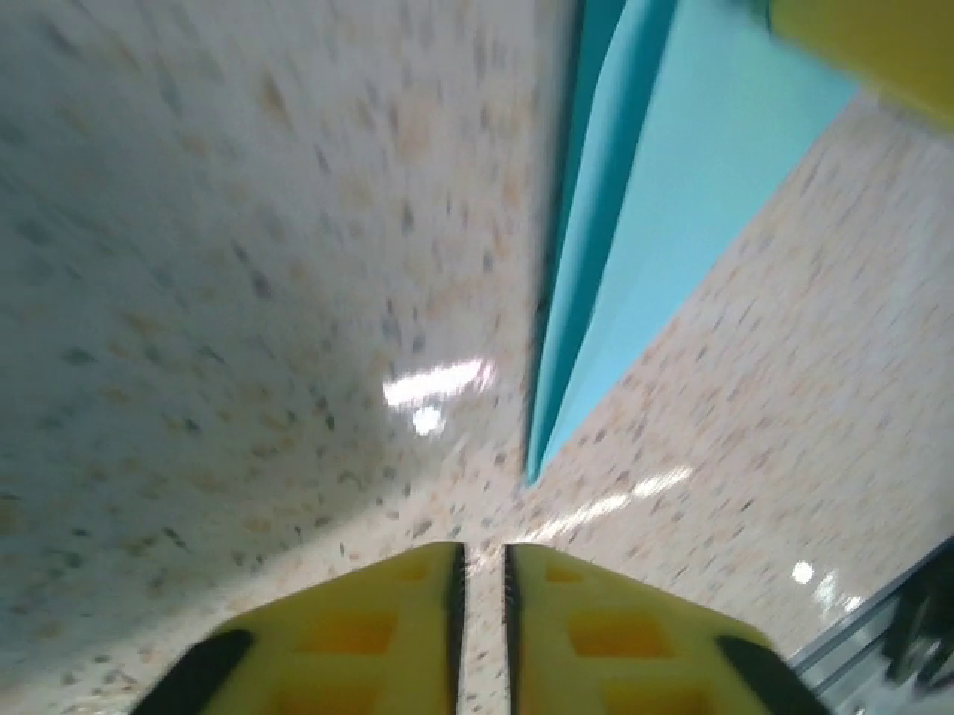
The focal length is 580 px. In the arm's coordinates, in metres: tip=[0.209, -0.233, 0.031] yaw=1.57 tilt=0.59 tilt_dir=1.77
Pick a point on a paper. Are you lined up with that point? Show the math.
Paper: pixel (696, 112)
Going straight down, the gripper lands at: (421, 502)
Gap right in the image ≈ 0.063 m
Gap up in the image ≈ 0.070 m
Image right, in the arm's axes = (cos(yaw), sin(yaw)) = (cos(1.57), sin(1.57)) = (0.001, 1.000)
Image up, in the arm's axes = (-sin(yaw), cos(yaw)) = (-1.000, 0.001)
Move = gap right · image right + gap up · image up = 0.063 · (0.001, 1.000) + 0.070 · (-1.000, 0.001) = (-0.070, 0.063) m
Goal = tip + move = (0.209, -0.233) + (-0.070, 0.063) = (0.139, -0.170) m
Distance to move = √((-0.070)² + 0.063²) = 0.094 m
Lined up (within 0.02 m)? 0.094 ≥ 0.02, so no
